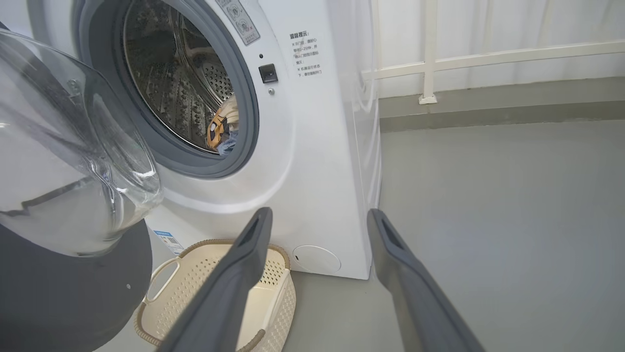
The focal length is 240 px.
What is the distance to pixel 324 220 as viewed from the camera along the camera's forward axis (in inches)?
15.96

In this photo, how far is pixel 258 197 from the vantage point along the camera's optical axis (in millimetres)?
436

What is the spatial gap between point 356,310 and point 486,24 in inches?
38.06

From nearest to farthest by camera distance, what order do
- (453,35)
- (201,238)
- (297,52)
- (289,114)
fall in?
1. (297,52)
2. (289,114)
3. (201,238)
4. (453,35)

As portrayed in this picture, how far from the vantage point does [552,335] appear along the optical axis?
1.115 ft

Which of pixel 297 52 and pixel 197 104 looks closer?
pixel 297 52

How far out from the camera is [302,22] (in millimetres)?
240

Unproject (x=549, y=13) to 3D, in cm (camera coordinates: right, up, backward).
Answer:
(75.4, 51.2, -70.5)

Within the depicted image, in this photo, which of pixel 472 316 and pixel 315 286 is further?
pixel 315 286

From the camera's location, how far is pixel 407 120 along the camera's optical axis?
0.908 m

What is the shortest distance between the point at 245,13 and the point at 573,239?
700 millimetres

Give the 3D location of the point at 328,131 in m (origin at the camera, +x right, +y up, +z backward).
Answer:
(0.022, 0.056, -0.304)

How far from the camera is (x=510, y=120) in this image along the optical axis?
2.660 feet

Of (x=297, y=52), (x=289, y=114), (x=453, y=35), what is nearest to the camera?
(x=297, y=52)

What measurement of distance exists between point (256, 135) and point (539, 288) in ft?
1.812

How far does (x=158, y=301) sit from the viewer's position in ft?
1.504

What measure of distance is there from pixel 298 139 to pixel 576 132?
0.941m

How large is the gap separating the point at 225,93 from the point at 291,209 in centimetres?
43.4

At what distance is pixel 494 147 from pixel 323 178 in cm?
69.6

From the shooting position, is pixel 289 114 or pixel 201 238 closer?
pixel 289 114

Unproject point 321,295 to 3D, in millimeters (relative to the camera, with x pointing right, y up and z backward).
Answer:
(20, -249, -490)

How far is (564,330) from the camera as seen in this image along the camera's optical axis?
0.340 metres

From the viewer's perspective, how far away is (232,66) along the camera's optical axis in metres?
0.304
